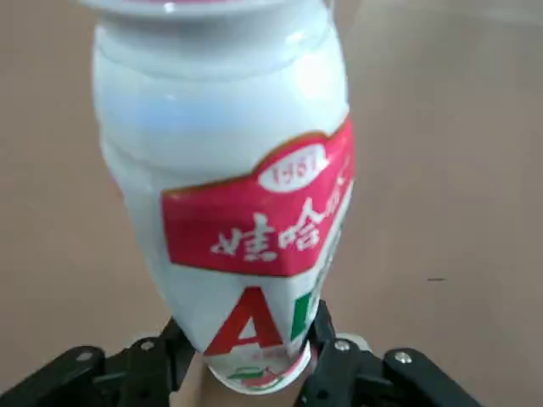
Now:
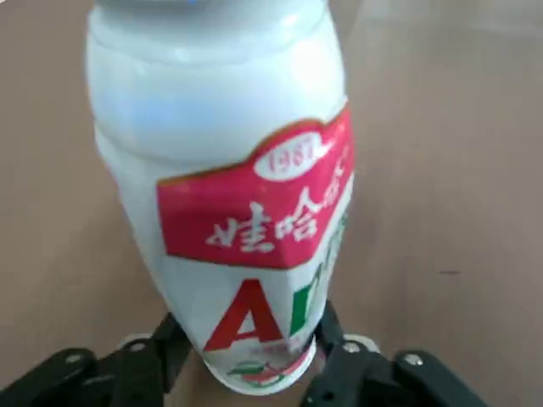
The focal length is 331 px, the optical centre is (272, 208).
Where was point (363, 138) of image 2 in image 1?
[361, 140]
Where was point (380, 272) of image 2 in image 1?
[373, 277]
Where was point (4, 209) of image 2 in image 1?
out of view
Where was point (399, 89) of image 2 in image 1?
[399, 89]
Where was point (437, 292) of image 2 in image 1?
[428, 298]
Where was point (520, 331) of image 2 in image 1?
[507, 336]
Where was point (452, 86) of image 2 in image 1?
[453, 86]
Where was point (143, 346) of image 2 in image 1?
on the gripper
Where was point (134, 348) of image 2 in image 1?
on the gripper
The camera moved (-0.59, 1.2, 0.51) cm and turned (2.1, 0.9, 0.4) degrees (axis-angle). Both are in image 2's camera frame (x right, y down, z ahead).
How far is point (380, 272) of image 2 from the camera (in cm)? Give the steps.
Same point in image 1: (373, 277)
Lens distortion: small
Without the rotation = (373, 277) rotated by (-2.1, -0.9, -0.4) degrees = (369, 289)
Parallax in y = 289 − 272 = 17 px
Pixels from centre = 289 − 208 = 81 px
Depth = (focal length × move down − pixels from centre × move ahead) / parallax = (331 × 1.2 − 81 × 0.51) / 17 = (397.2 − 41.31) / 17 = 355.89 / 17 = 20.9 cm
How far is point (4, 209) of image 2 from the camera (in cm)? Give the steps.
Same point in image 1: out of view, so can't triangulate
Estimated depth ≈ 24.5 cm
